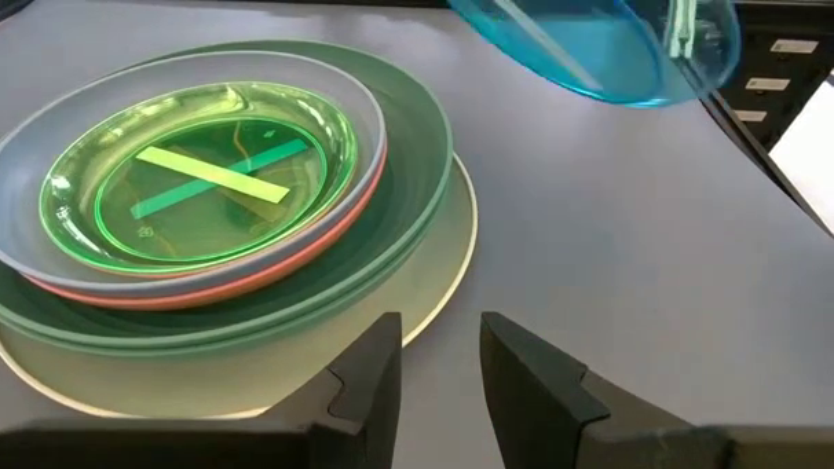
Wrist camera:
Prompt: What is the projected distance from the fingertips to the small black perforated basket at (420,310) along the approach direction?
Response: not in view

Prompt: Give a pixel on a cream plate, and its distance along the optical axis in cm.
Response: (442,262), 23.6 cm

